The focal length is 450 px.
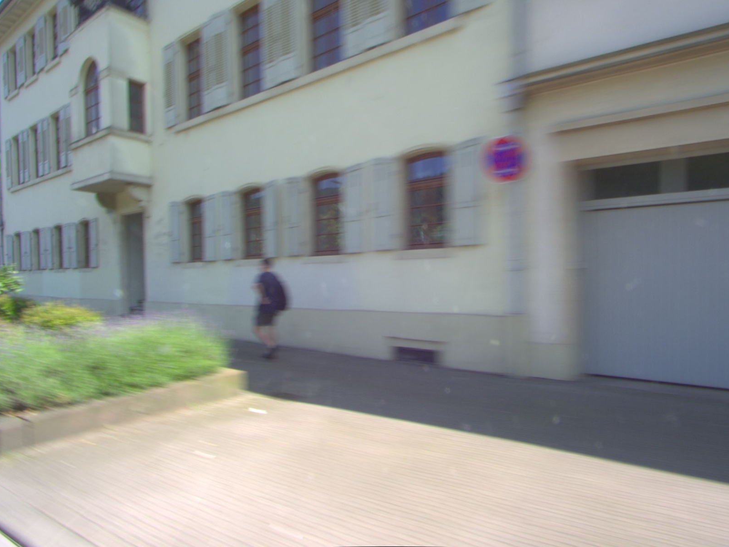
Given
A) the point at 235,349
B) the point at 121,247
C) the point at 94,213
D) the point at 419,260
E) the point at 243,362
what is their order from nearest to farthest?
the point at 419,260
the point at 243,362
the point at 235,349
the point at 121,247
the point at 94,213

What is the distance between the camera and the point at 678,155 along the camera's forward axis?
5.15 m

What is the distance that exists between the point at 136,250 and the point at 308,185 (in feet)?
26.1

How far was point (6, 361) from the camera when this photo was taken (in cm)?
431

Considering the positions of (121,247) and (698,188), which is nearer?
(698,188)

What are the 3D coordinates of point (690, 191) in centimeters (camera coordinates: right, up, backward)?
(384, 93, -508)

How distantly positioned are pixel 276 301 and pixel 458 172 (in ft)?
12.0

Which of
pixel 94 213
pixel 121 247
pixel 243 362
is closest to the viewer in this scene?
pixel 243 362

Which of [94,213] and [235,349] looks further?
[94,213]

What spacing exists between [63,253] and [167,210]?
7.71 metres

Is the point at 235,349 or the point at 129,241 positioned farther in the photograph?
the point at 129,241

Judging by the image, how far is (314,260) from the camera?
8.47 metres

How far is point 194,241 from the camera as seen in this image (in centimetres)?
1143

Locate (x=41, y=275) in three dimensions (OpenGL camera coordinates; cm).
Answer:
(-1219, -6, -1768)

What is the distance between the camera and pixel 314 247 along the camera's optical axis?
8.70m

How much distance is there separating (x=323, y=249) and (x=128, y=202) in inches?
294

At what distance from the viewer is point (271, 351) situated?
25.8 feet

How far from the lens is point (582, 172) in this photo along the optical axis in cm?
578

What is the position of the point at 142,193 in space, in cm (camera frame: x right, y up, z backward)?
(-584, 204, -1223)

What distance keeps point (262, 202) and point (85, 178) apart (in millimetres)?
5618

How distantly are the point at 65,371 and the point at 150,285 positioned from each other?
865 cm

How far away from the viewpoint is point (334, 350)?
26.4ft

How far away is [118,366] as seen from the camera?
462 cm
